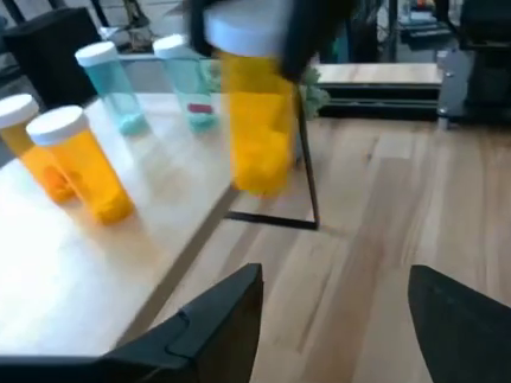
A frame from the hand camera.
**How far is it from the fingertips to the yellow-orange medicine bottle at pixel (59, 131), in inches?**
Around 6.2 in.

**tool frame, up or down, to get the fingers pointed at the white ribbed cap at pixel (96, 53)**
Up.

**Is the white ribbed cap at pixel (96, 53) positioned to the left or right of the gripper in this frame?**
Left.

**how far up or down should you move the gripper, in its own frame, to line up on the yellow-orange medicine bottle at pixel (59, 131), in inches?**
Up by 1.3 in.

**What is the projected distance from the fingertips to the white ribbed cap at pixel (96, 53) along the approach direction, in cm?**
Around 18.8 cm.

